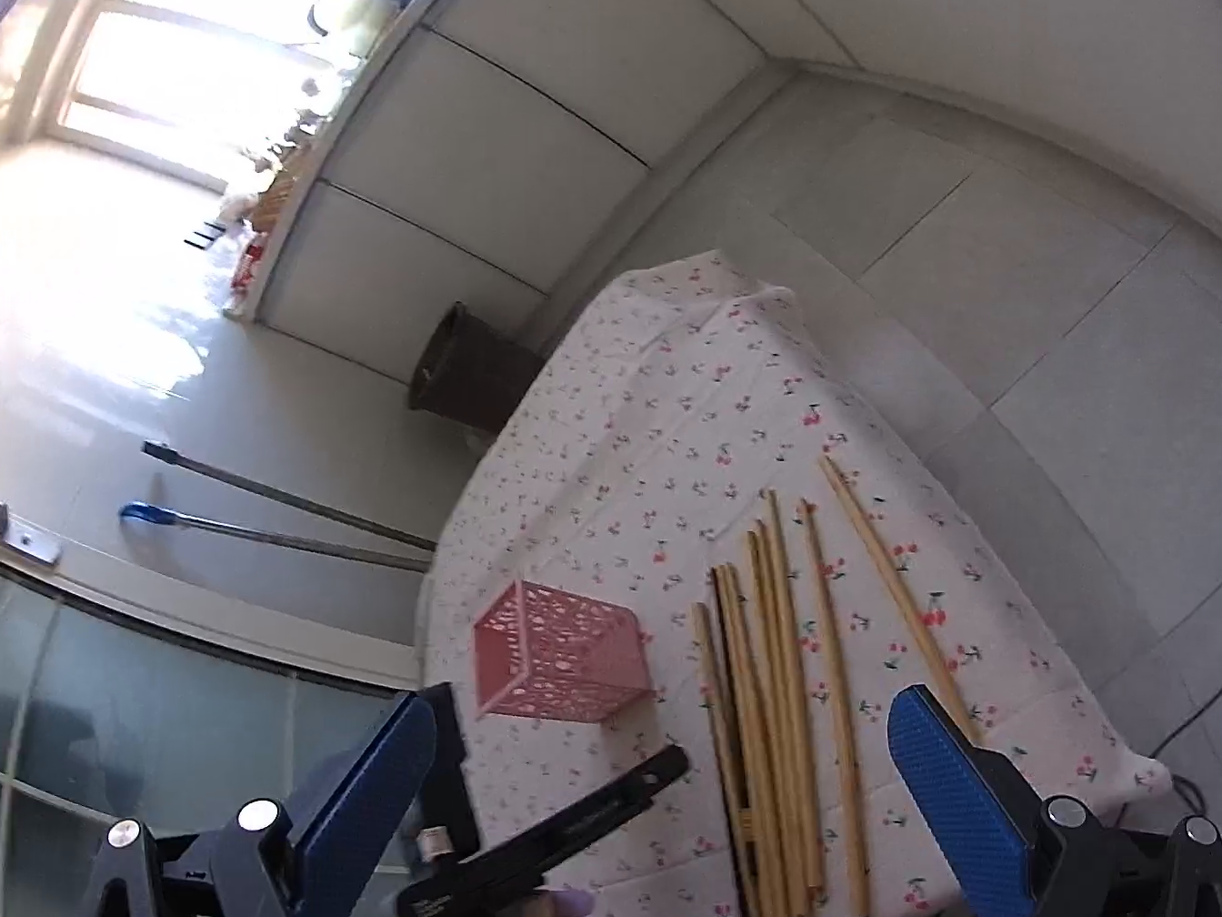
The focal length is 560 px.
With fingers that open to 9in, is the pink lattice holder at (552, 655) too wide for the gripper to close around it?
no

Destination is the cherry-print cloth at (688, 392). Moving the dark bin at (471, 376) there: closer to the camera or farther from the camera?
closer

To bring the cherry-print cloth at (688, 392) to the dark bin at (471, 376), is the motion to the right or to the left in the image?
left

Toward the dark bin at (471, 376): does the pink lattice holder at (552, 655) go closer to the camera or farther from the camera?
farther

